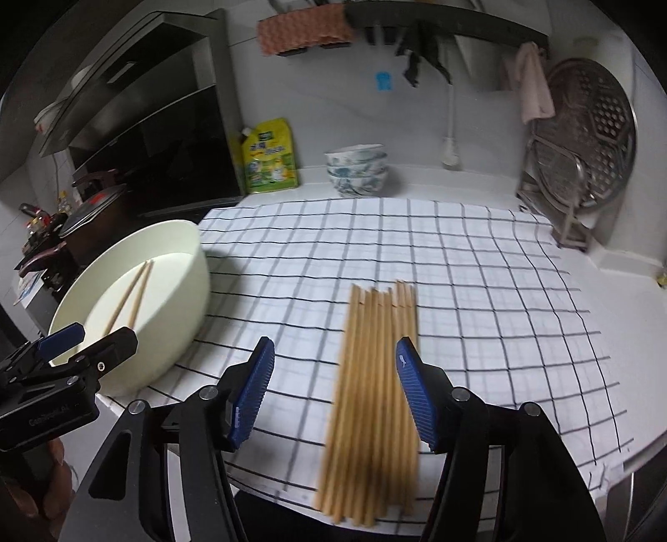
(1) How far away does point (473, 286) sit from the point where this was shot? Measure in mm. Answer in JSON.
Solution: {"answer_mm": 281}
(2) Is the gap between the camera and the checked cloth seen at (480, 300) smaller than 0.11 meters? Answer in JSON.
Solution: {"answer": false}
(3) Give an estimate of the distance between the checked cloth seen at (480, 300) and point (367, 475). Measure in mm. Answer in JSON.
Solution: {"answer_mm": 220}
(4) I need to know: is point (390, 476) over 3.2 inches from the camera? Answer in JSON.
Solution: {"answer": true}
